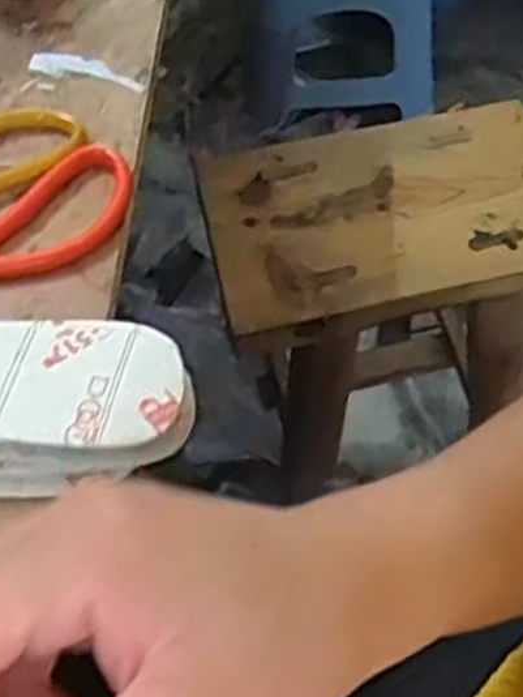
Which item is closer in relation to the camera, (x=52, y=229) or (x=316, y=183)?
(x=52, y=229)

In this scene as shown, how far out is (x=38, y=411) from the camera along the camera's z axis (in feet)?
1.19

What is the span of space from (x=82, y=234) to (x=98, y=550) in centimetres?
26.2

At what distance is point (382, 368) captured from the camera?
1042 millimetres

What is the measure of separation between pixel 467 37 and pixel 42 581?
1.46 m

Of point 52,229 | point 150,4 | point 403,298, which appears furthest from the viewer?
point 403,298

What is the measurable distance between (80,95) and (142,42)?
0.06 m

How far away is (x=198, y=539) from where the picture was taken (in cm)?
21.6

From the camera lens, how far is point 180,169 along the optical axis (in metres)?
1.37

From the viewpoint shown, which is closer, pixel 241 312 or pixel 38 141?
pixel 38 141

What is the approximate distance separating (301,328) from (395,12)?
701 millimetres

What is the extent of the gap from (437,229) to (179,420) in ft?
1.48

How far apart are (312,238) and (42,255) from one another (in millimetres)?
364

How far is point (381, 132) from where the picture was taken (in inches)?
31.77

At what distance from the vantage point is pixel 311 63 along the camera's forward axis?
1528 millimetres

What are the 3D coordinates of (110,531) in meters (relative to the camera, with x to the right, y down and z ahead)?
(-0.034, 0.040, 0.213)

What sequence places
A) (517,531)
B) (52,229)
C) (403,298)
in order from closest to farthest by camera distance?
(517,531), (52,229), (403,298)

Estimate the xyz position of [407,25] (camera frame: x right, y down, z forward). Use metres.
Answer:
(0.217, -0.478, 1.274)

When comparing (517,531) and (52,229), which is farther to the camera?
(52,229)

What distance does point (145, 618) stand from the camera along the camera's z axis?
20.9 cm

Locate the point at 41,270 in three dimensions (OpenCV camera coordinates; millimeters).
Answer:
(-107, -39, 440)

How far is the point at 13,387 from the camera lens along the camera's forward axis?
0.37 metres

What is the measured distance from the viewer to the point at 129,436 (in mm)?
357
